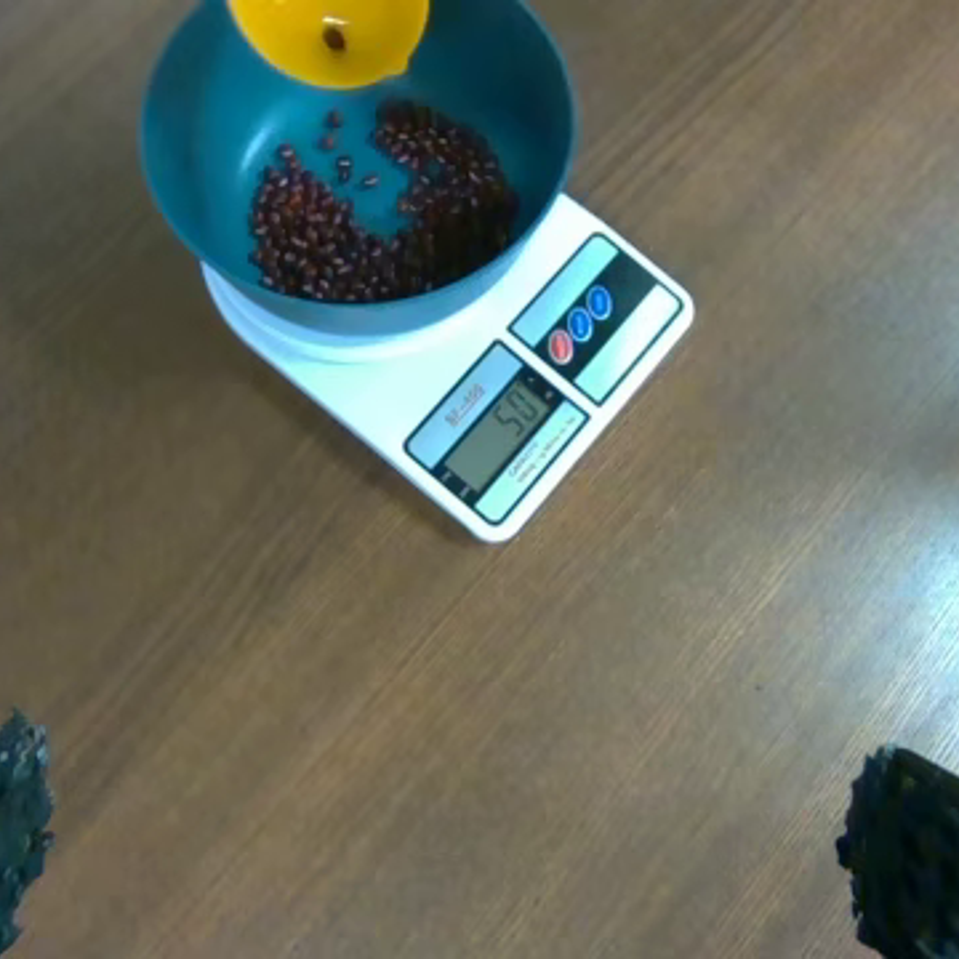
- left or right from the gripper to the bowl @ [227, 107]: left
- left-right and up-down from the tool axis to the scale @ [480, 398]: 1 cm to the right / 7 cm down
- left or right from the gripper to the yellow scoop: left
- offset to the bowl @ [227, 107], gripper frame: 10 cm to the left / 5 cm up / 34 cm forward
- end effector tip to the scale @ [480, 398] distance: 30 cm
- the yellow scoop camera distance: 29 cm
